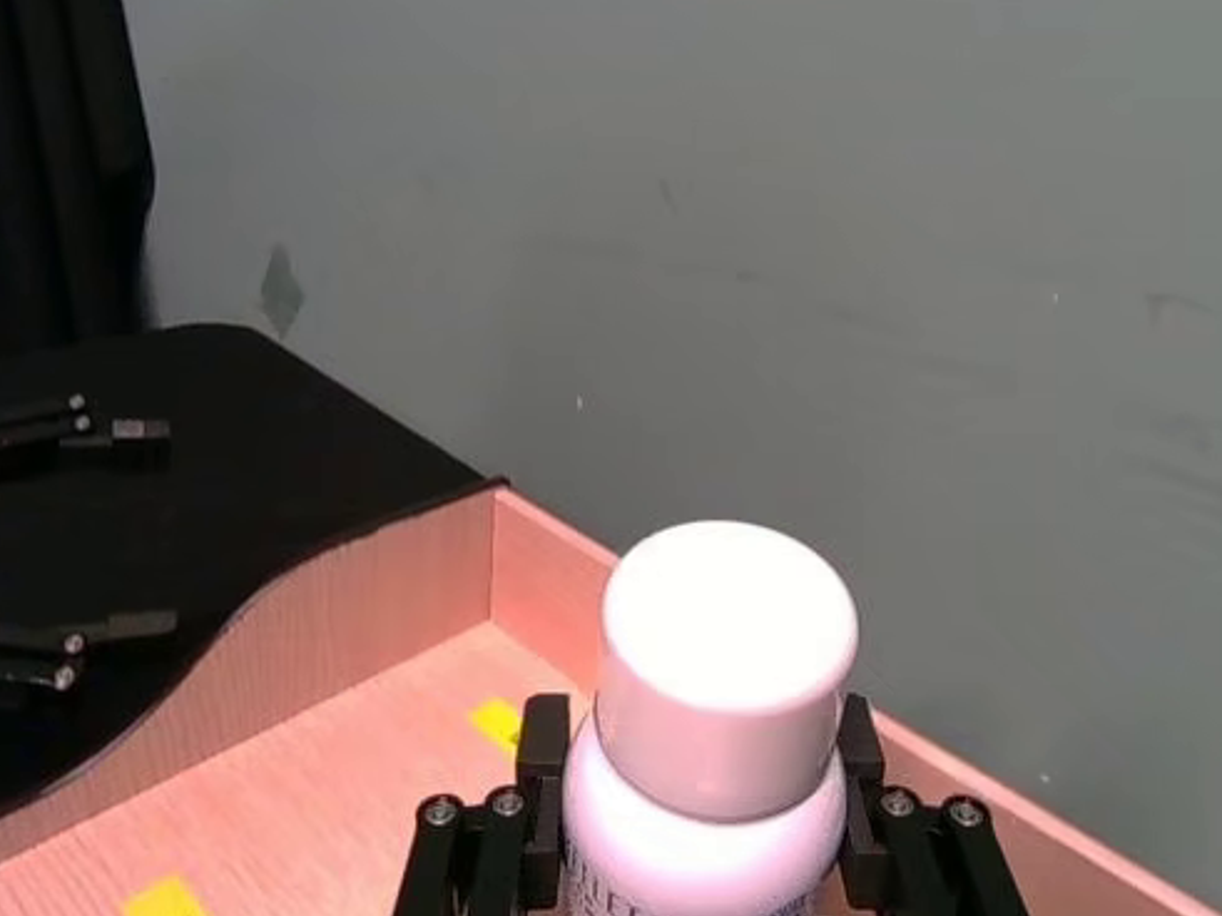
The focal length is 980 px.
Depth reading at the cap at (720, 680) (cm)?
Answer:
Approx. 11.7 cm.
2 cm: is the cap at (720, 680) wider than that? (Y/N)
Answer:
Y.
